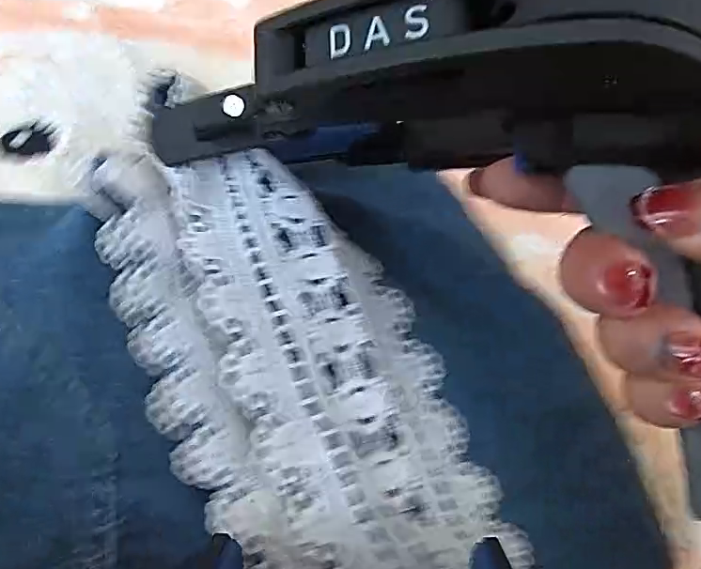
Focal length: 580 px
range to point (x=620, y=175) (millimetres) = 120
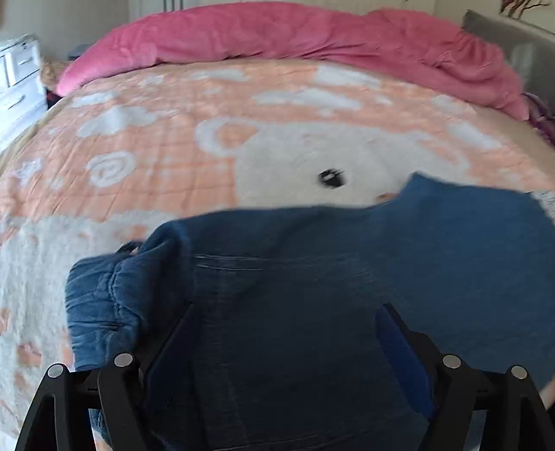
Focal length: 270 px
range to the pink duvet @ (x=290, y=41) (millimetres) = 679
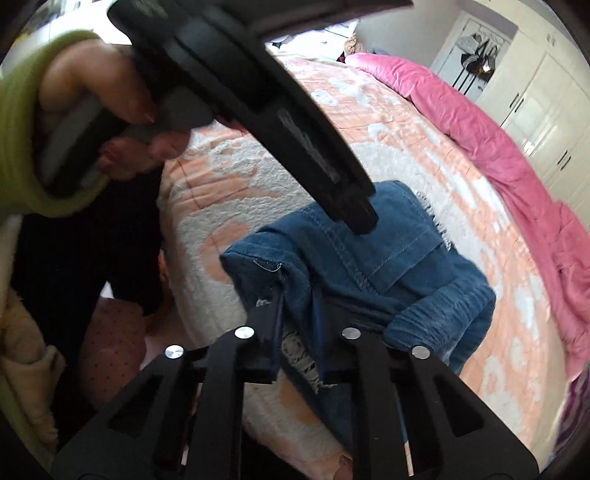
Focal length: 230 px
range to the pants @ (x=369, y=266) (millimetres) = 131
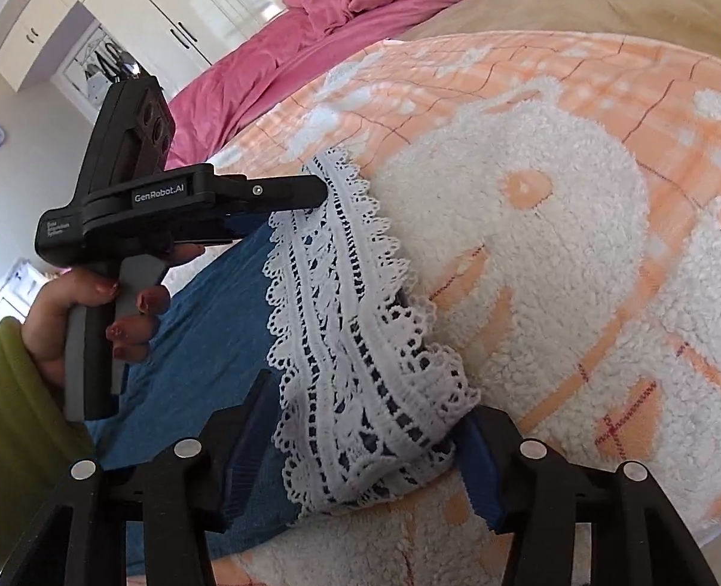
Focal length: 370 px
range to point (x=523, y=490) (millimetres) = 64
